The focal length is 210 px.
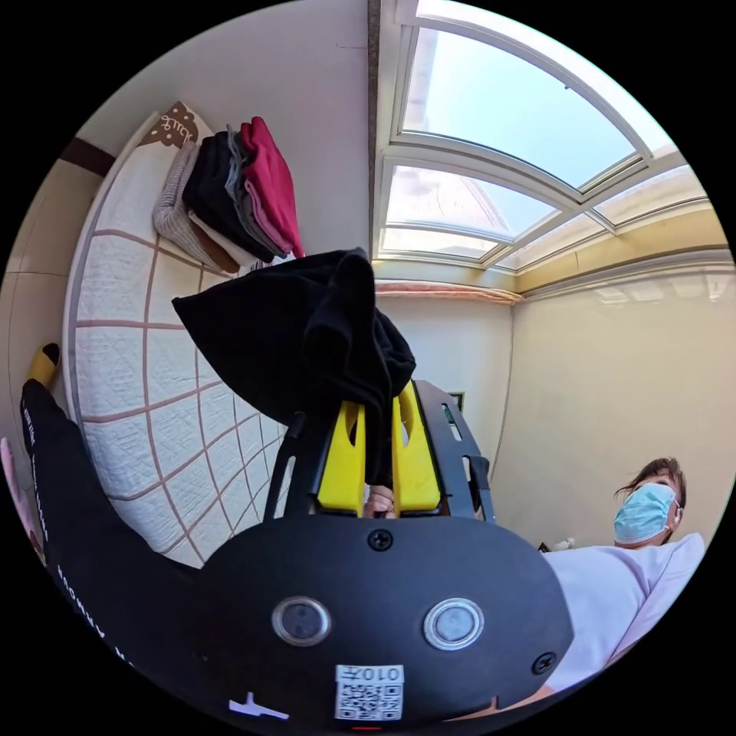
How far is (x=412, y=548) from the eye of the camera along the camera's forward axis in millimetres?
43

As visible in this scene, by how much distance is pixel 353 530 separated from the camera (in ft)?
0.158
